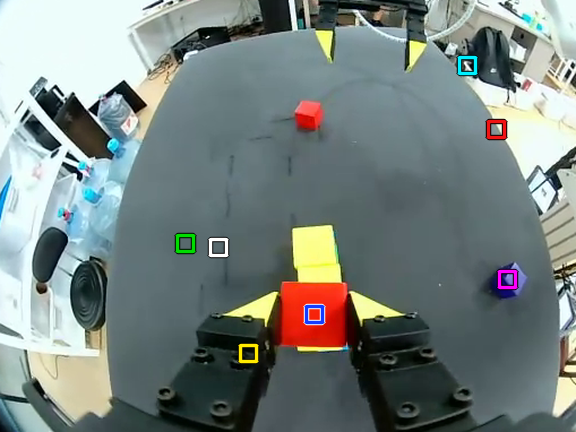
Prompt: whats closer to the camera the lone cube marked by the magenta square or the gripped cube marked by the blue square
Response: The gripped cube

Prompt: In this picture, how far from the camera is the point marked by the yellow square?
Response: 6.8 centimetres

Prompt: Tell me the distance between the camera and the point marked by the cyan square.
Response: 111.4 centimetres

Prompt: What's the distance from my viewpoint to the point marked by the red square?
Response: 28.6 centimetres

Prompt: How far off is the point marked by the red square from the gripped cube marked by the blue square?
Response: 45.3 centimetres

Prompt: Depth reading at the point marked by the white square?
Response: 28.5 centimetres

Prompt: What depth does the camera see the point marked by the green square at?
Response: 29.4 centimetres

